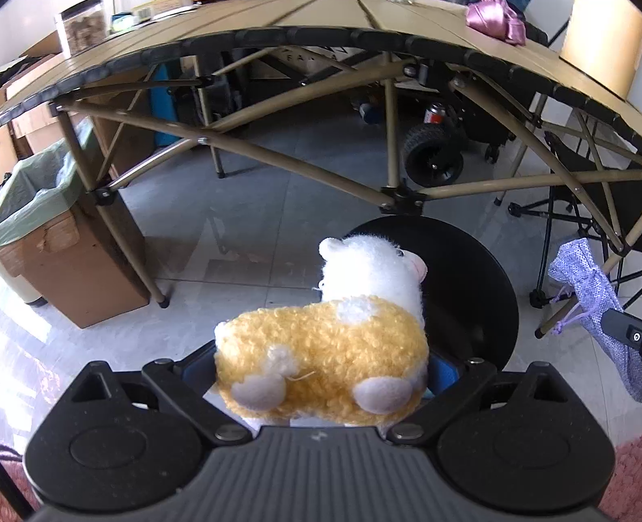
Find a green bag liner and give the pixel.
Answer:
(42, 193)

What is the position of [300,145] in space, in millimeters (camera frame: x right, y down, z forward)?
(-65, -374, 928)

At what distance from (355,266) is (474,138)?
90.4 centimetres

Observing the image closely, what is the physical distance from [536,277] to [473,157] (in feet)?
1.664

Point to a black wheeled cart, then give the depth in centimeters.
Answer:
(434, 154), 74.7 centimeters

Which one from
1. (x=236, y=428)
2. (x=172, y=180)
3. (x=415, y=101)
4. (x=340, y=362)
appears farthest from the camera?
(x=415, y=101)

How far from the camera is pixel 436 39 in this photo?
0.124 meters

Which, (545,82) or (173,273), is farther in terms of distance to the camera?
(173,273)

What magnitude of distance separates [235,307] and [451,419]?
1.842 ft

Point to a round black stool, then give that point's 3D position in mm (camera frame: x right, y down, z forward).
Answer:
[484,282], at (202, 25, 335)

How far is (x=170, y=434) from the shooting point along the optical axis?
2.09 inches

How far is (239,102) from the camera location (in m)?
0.698

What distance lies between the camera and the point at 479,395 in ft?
0.238

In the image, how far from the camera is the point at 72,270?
409 mm

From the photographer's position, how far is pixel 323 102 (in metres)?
1.135

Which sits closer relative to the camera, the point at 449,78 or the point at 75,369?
the point at 449,78

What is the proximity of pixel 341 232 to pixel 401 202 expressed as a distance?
1.300ft

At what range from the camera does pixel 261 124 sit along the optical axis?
1.016 metres

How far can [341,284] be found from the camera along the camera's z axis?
5.75 inches

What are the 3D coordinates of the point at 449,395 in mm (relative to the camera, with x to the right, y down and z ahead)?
(35, 37, 72)
